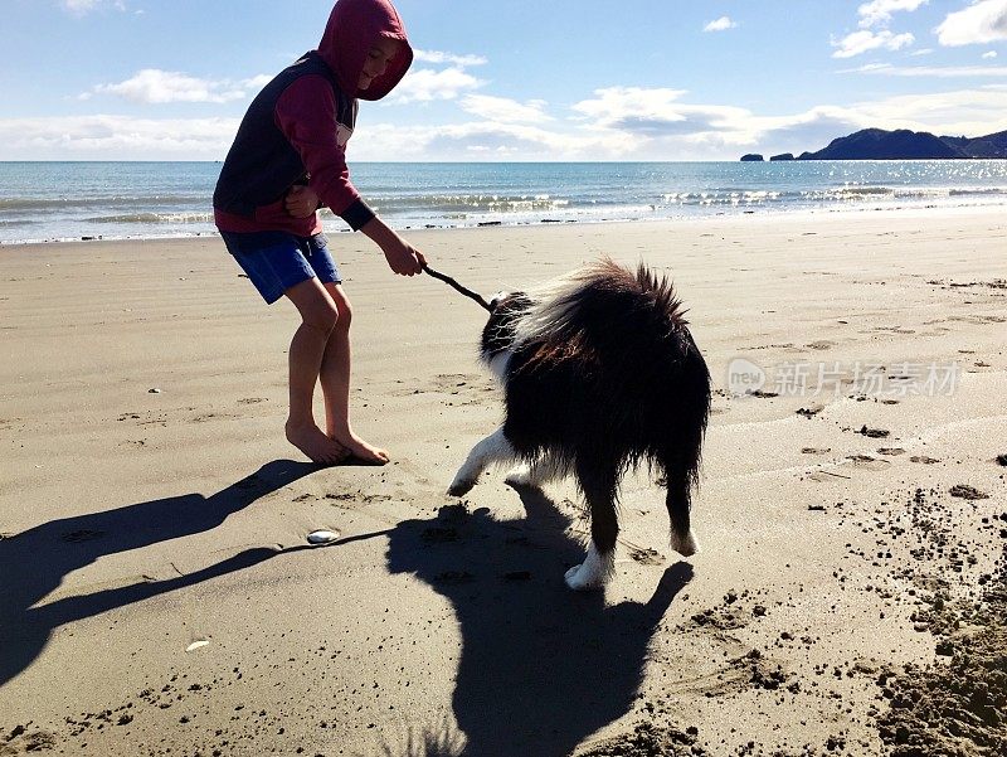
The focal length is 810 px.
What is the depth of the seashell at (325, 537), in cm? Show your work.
Opposite edges: (306, 537), (339, 536)
True span ≈ 12.5 cm
Apparent span = sqrt((339 - 306)^2 + (537 - 536)^2) = 33 px
Distance from the camera = focal length * true span / apparent span = 810 * 12.5 / 33 = 306.8 cm
